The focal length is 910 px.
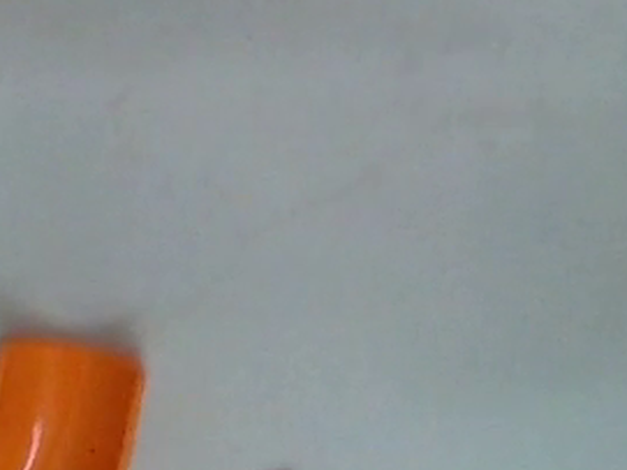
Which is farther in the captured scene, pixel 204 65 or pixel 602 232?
pixel 602 232

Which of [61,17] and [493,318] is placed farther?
[493,318]

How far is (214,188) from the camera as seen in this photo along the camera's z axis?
0.694ft

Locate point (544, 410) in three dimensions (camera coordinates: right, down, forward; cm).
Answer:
(5.7, 4.3, 24.2)

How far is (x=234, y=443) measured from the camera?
21.9cm

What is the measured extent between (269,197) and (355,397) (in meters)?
0.053

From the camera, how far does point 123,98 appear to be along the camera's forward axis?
0.203 m

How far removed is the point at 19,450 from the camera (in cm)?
19.0

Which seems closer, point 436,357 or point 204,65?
point 204,65

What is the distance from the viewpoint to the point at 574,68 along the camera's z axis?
23.5 cm

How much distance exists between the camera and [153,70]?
0.204 metres

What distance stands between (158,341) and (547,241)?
100 mm

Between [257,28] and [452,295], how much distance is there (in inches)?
3.18

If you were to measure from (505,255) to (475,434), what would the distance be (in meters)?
0.045

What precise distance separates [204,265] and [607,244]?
10.4cm

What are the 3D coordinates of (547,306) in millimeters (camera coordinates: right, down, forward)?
(58, 17, 239)

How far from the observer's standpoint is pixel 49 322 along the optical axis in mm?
204

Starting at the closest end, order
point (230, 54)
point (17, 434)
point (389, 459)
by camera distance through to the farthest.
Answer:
point (17, 434) < point (230, 54) < point (389, 459)

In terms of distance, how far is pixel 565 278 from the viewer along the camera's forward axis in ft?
0.787

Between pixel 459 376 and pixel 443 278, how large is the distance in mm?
25

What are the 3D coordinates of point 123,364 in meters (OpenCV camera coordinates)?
(-0.041, 0.028, 0.197)

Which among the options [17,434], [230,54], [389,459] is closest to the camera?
[17,434]

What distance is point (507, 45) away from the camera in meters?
0.229
